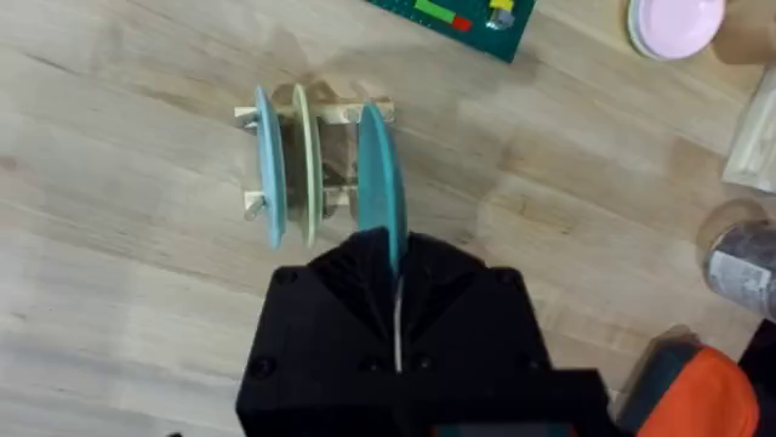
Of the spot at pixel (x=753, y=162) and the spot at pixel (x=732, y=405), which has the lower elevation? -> The spot at pixel (x=753, y=162)
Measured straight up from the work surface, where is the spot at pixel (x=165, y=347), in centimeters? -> 0.0 cm
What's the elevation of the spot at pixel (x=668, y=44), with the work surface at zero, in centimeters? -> 1.6 cm
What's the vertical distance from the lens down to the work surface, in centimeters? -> 38.5 cm
